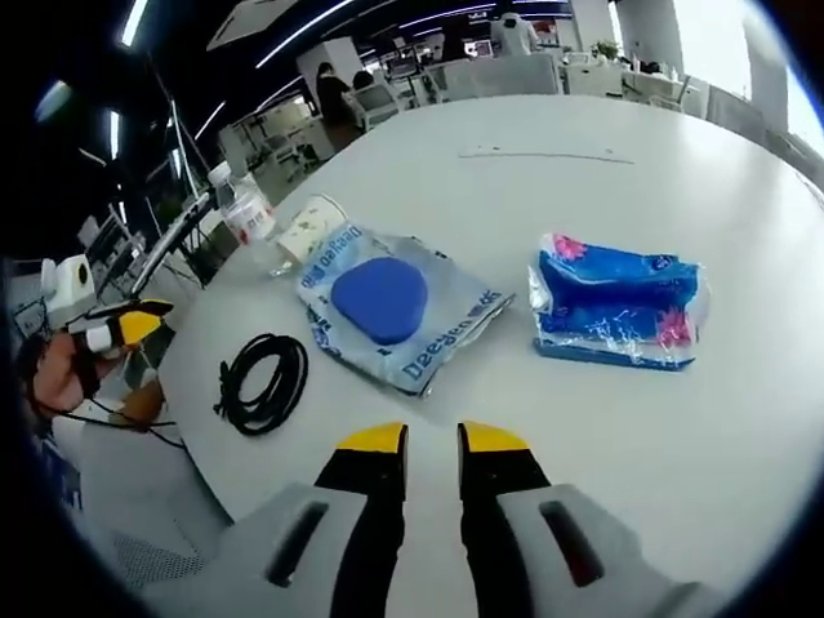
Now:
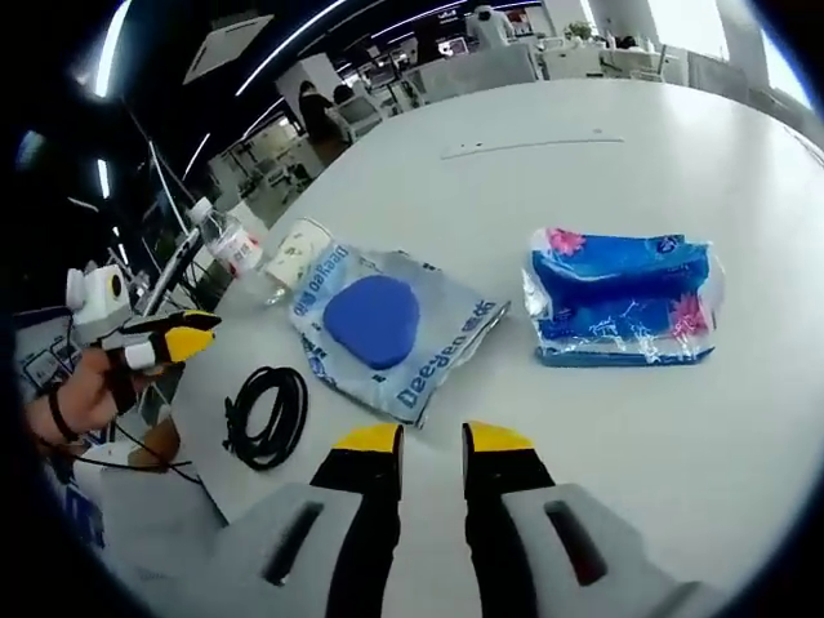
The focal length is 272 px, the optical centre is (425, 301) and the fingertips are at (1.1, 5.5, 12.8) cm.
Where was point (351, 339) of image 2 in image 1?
[357, 315]
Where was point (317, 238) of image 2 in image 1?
[332, 215]
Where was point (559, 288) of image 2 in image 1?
[560, 287]
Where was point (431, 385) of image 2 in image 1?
[438, 361]
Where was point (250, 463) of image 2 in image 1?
[241, 429]
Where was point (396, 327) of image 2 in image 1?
[404, 307]
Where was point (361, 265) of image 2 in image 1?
[374, 246]
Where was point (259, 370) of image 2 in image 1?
[260, 337]
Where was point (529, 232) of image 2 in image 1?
[538, 235]
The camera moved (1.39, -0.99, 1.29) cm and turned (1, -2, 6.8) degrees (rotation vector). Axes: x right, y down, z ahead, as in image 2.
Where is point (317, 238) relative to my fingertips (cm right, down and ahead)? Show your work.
Same point in image 1: (332, 215)
Lens distortion: small
Corrected for the turn = (332, 215) rotated by (-1, 2, -6.8) degrees = (334, 232)
Shift in x = 334 - 317 = 17 px
Pixels from centre = 334 - 425 = -91 px
Depth = (focal length * move right - pixels from centre * move ahead) / shift = (272 * 1.39 - (-91) * 1.29) / 17 = (378.08 - (-117.39)) / 17 = 495.47 / 17 = 29.1 cm
Right of the camera: about -12.4 cm
Down from the camera: about -7.4 cm
Offset = (right, down, depth) - fingertips = (-12.4, -7.4, 29.1) - (1.1, 5.5, 12.8) = (-13.5, -12.9, 16.3) cm
Is that point where the fingertips would close? no
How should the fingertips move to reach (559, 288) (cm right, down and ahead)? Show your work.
Same point in image 1: (560, 287)
Lens distortion: too large to triangulate
Depth: about 15.3 cm
Right of the camera: about 8.2 cm
Down from the camera: about -0.8 cm
Offset = (right, down, depth) - fingertips = (8.2, -0.8, 15.3) - (1.1, 5.5, 12.8) = (7.1, -6.3, 2.5) cm
Is that point where the fingertips would close? no
